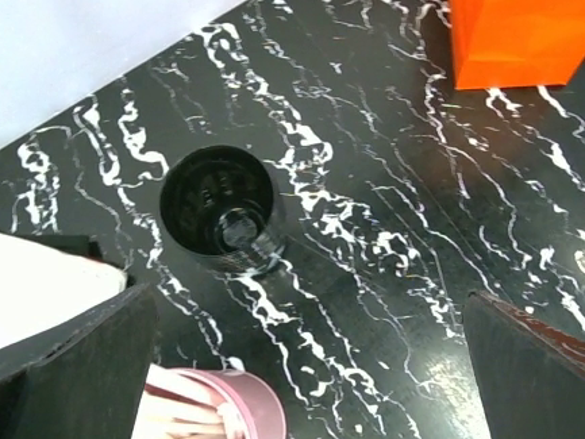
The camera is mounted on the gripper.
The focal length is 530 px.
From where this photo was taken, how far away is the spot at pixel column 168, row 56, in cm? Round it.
59

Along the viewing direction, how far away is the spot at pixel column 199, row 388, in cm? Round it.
35

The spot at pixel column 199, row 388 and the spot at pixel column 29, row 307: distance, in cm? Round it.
23

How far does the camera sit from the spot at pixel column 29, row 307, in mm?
493

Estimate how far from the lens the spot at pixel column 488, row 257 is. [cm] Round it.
49

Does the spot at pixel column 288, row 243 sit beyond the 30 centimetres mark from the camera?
Yes.

